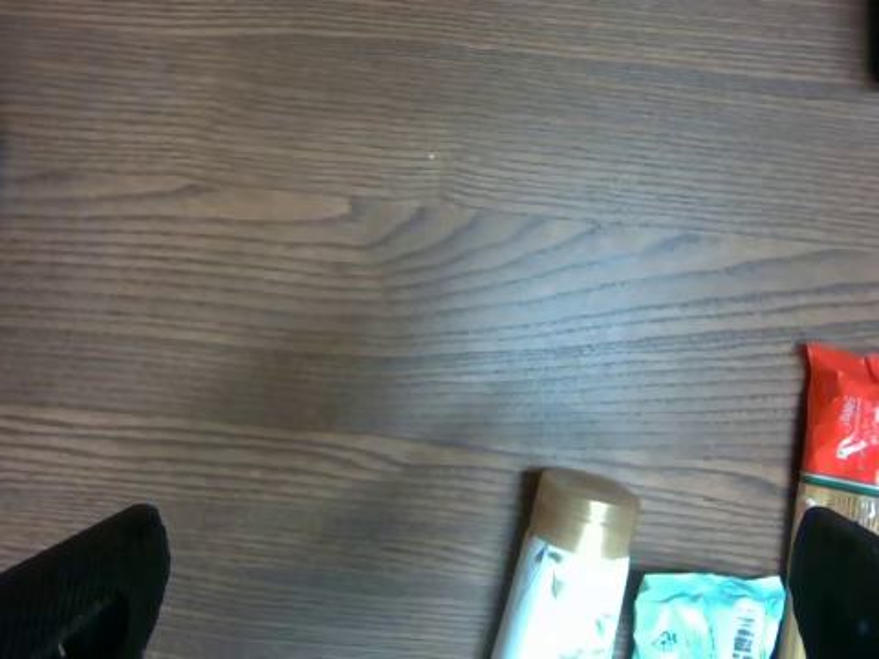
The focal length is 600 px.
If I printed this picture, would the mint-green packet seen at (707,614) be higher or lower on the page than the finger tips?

Lower

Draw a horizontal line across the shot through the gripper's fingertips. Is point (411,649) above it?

No

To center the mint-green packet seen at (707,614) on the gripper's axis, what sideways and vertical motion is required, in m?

Right: 0.114m; down: 0.174m

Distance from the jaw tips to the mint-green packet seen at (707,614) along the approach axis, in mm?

124mm

